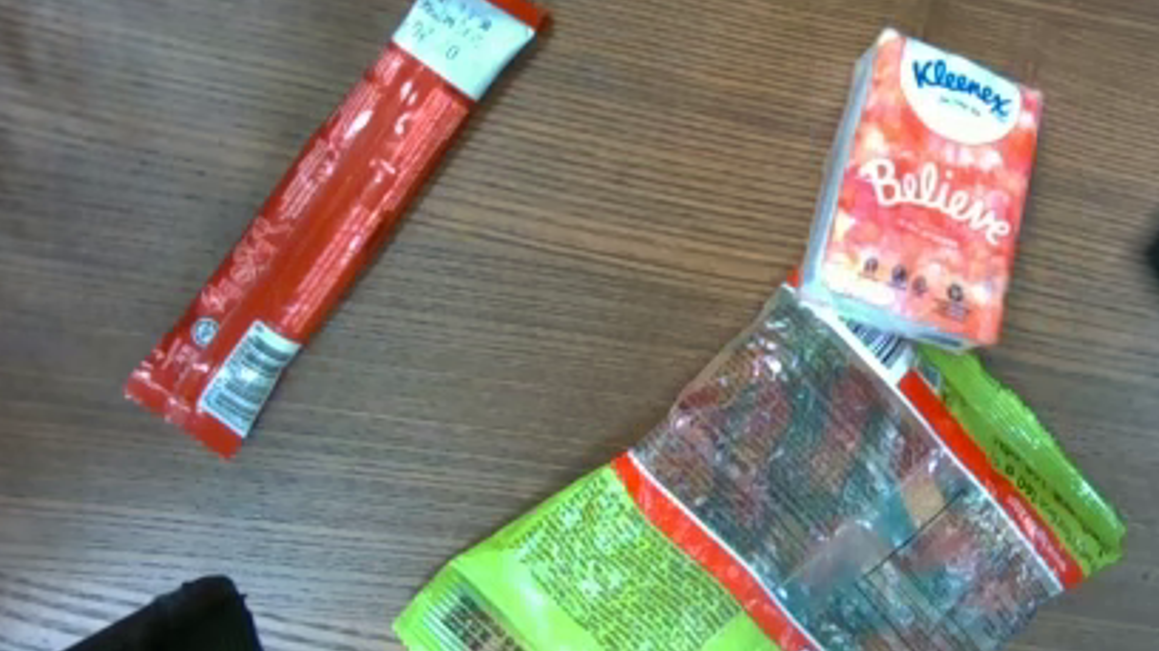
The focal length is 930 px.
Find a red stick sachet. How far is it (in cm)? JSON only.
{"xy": [203, 379], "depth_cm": 25.2}
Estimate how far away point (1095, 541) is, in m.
0.285
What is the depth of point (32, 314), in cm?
25.1
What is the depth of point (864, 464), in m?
0.261
